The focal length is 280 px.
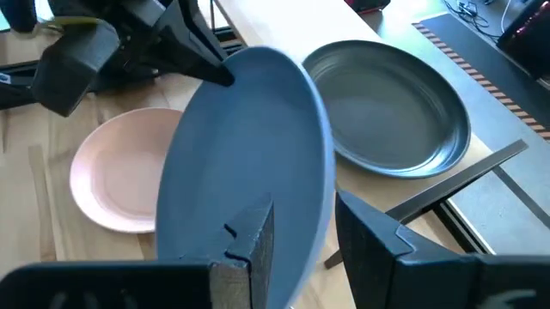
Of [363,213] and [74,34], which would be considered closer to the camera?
[363,213]

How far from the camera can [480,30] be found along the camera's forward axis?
2546 mm

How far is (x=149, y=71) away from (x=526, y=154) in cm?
225.6

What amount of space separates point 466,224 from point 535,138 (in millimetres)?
2093

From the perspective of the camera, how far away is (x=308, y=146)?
0.155m

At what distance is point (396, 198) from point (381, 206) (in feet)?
0.060

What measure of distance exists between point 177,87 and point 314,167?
42.3 centimetres

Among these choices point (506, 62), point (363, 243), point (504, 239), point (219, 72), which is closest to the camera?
point (363, 243)

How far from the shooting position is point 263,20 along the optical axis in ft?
1.292

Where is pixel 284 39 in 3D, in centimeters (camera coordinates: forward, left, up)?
(37.5, -0.6, 15.7)

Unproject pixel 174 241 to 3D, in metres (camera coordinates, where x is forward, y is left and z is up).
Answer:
(0.234, 0.089, -0.073)

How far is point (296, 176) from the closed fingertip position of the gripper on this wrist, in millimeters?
48

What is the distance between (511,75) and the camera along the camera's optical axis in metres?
2.245

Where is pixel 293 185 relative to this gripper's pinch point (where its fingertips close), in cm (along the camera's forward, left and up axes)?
(4.8, 0.3, 0.1)

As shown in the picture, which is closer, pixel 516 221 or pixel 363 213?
pixel 363 213

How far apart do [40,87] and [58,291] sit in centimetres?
14.6

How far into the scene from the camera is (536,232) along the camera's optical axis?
149.0cm

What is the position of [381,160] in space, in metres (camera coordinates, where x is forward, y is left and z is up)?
(0.274, -0.100, -0.005)

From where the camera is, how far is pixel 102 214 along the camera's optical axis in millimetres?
350

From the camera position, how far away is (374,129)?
29.5 cm

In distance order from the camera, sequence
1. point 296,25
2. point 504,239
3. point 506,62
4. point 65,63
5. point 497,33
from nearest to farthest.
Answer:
point 65,63 → point 296,25 → point 504,239 → point 506,62 → point 497,33

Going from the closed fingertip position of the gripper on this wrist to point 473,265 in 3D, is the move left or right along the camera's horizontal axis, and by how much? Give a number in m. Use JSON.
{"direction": "right", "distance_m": 0.018}

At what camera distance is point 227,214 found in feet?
0.654

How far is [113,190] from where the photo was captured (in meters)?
0.382

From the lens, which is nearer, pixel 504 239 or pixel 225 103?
pixel 225 103

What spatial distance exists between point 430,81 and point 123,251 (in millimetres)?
428

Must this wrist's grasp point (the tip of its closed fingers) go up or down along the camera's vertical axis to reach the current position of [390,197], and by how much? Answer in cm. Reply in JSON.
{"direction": "down", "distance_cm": 2.2}
